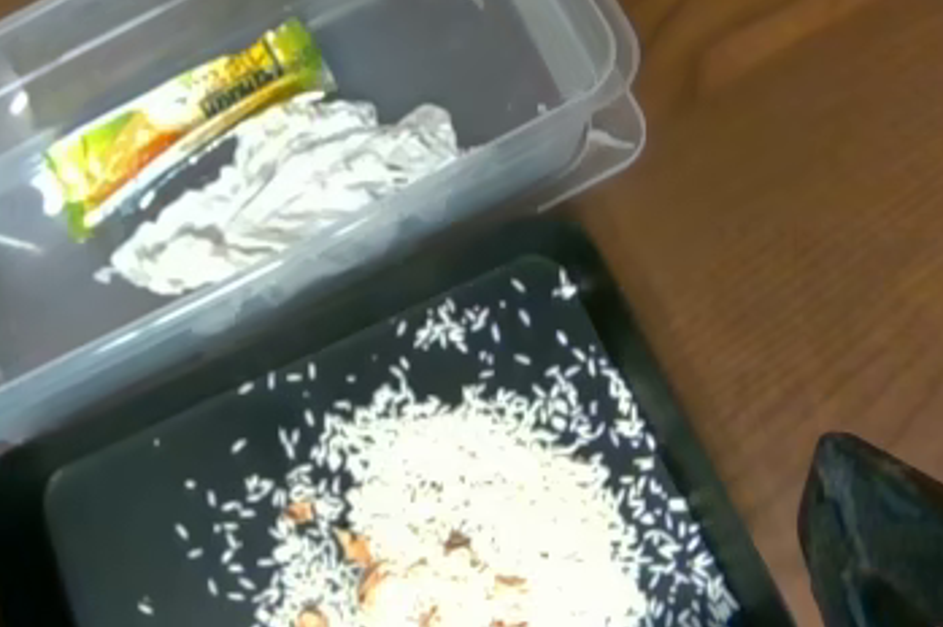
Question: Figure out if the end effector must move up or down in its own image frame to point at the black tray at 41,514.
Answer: Down.

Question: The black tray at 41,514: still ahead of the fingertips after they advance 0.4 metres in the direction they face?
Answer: No.

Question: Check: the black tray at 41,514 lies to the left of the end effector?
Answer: Yes.

